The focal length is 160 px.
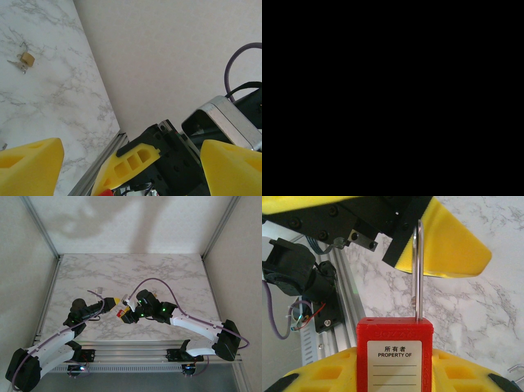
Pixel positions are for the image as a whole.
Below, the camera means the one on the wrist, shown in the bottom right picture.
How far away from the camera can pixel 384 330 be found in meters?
0.079

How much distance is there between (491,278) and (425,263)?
0.227 m

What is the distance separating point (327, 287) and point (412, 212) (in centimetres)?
30.5

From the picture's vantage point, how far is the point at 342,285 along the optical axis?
1.310 ft

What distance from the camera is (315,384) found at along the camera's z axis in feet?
0.193

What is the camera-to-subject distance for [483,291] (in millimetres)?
278

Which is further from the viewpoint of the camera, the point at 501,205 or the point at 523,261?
the point at 501,205

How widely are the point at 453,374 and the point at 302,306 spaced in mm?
432

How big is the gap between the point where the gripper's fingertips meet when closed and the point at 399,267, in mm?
67

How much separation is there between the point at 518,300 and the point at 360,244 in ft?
0.853

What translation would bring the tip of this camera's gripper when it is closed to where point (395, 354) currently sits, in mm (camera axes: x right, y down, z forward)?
(0, -7, -14)

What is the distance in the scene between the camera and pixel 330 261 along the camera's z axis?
0.455 m

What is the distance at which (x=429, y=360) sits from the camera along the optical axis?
0.079m

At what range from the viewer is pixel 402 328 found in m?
0.079

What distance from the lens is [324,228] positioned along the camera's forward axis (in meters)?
0.093

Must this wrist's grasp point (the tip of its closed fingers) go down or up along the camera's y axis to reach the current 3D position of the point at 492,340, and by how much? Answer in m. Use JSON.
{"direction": "down", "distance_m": 0.033}

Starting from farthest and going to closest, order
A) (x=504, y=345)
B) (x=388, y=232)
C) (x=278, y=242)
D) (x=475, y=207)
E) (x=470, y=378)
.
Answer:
(x=475, y=207)
(x=278, y=242)
(x=504, y=345)
(x=388, y=232)
(x=470, y=378)

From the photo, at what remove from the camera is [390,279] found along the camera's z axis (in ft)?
1.163

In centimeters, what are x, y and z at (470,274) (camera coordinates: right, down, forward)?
(4.8, -1.3, 9.9)

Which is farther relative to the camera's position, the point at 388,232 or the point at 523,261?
the point at 523,261

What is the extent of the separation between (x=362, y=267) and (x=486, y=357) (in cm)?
31.6

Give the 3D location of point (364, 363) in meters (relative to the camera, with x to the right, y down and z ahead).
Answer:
(-0.014, 0.034, 0.079)

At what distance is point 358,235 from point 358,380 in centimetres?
10.3

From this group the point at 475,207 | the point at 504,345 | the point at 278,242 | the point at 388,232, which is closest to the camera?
the point at 388,232

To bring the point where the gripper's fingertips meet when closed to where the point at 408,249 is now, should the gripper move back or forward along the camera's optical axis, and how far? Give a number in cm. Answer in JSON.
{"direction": "forward", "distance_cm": 2.9}

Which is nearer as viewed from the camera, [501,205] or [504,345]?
[504,345]

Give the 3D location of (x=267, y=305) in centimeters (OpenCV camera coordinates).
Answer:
(-35.6, 2.8, 45.1)
